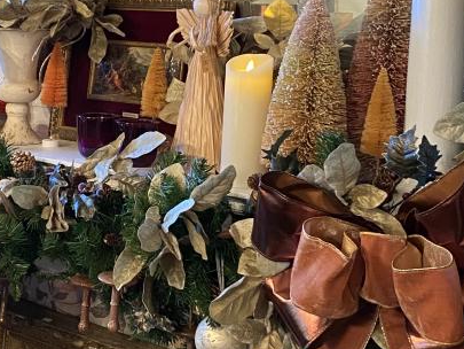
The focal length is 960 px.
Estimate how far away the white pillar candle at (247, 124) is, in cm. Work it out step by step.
Endpoints: (251, 53), (240, 195)
Physical size ≈ 20.3 cm
Apparent size = √((251 - 240)² + (195 - 53)²) = 142 px
Distance = focal length × physical size / apparent size = 960 × 20.3 / 142 = 137.2 cm
